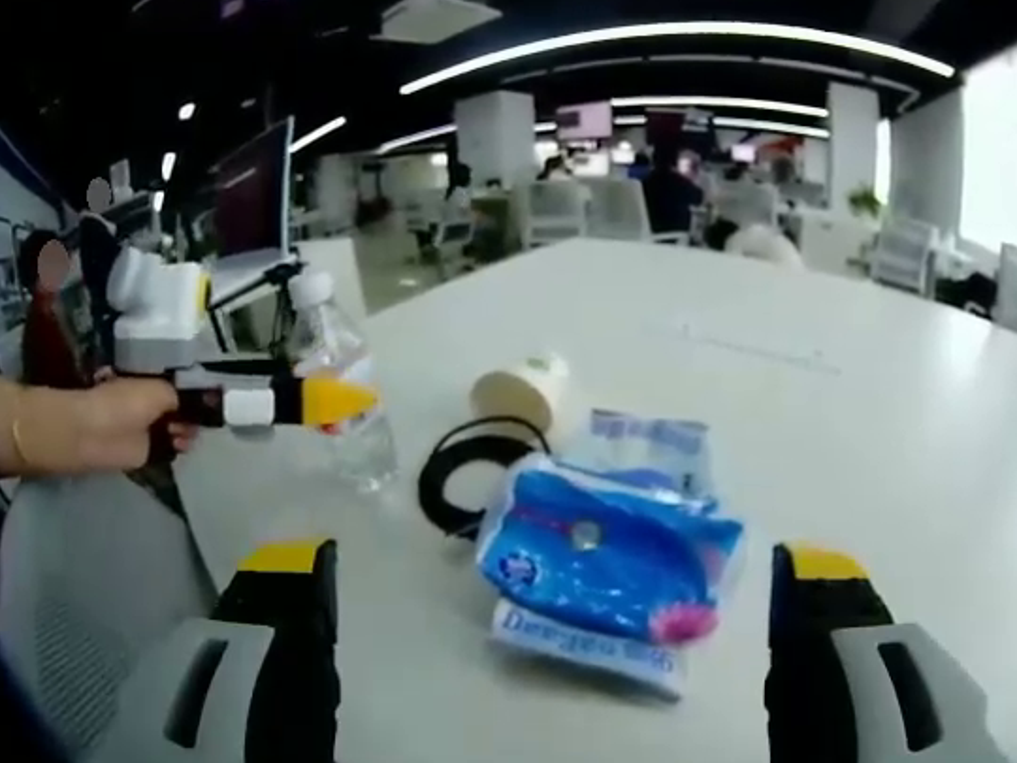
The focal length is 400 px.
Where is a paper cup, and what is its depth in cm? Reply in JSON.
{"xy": [530, 390], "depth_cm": 31.6}
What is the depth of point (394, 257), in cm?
479.9
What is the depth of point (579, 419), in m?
0.37
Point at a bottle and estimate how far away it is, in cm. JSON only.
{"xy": [328, 345], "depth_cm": 23.8}
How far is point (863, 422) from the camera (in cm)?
31.9
